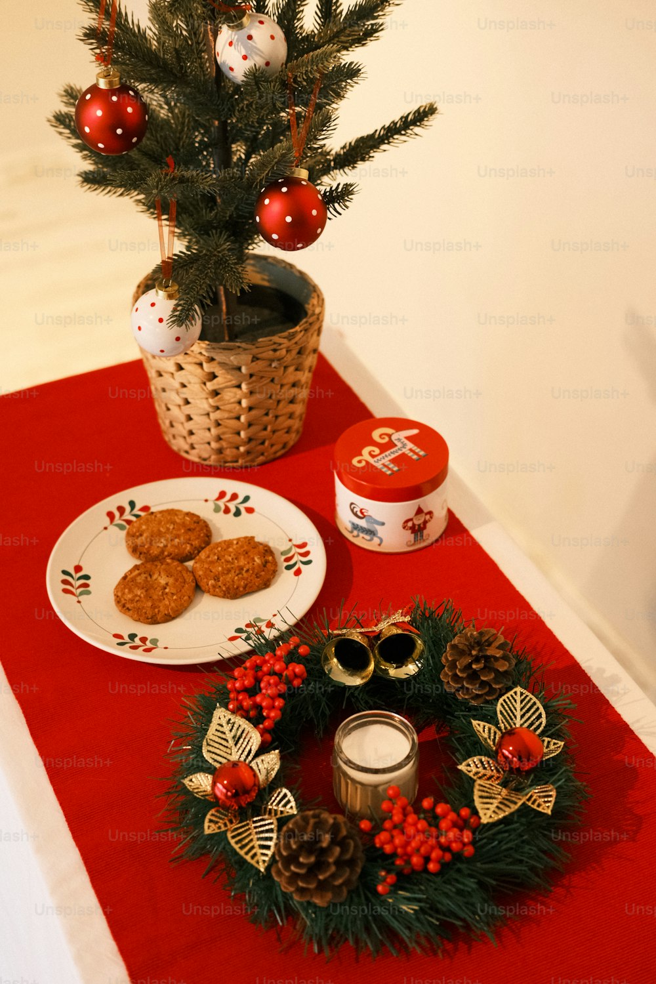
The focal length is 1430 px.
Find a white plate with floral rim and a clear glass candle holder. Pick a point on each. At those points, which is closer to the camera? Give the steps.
White plate with floral rim: pixel (206, 613), depth: about 108.8 cm
Clear glass candle holder: pixel (374, 761), depth: about 93.5 cm
Comparison: 93.5 < 108.8
Answer: clear glass candle holder
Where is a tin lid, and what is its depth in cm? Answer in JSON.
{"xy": [390, 458], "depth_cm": 113.2}
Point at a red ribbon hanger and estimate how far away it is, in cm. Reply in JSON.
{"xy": [171, 231], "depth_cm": 110.6}
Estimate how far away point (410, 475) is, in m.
1.11
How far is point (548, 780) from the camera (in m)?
0.94
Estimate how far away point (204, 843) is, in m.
0.92
